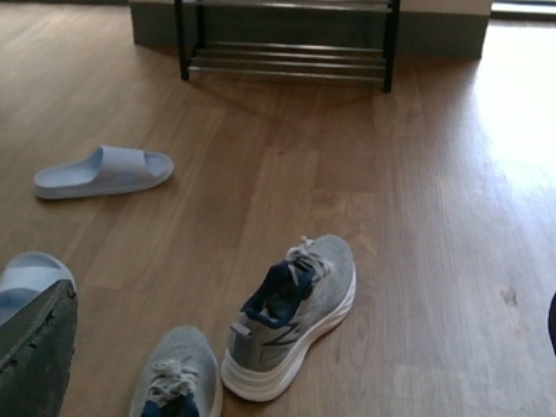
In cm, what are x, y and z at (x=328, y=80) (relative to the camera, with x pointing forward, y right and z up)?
(134.8, 12.1, 30.5)

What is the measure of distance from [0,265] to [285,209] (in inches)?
17.31

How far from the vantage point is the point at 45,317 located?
0.286 feet

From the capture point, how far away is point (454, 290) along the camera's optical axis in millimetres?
798

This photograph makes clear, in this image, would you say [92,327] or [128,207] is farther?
[128,207]

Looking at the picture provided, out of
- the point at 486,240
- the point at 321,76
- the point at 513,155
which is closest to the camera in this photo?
the point at 486,240

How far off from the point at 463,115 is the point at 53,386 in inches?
48.49

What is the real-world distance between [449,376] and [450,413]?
1.95 inches

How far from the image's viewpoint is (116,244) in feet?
2.830

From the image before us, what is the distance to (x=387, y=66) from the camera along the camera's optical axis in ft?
4.493

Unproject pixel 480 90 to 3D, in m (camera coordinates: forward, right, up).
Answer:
(1.326, 0.474, 0.276)

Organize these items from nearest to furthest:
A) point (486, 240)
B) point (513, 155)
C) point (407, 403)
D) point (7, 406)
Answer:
point (7, 406) < point (407, 403) < point (486, 240) < point (513, 155)

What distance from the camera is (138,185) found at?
3.146ft

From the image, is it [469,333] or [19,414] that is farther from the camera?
[469,333]

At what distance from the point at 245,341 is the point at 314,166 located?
18.49 inches

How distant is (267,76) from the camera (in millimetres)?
1362

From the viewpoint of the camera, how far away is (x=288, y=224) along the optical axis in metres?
0.909

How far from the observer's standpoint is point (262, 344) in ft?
2.087

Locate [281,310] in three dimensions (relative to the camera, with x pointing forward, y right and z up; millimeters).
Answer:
(643, 4, -112)

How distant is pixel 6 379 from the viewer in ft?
0.253

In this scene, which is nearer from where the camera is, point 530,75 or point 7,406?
point 7,406

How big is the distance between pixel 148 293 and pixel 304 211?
287mm

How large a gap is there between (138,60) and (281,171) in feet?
2.030
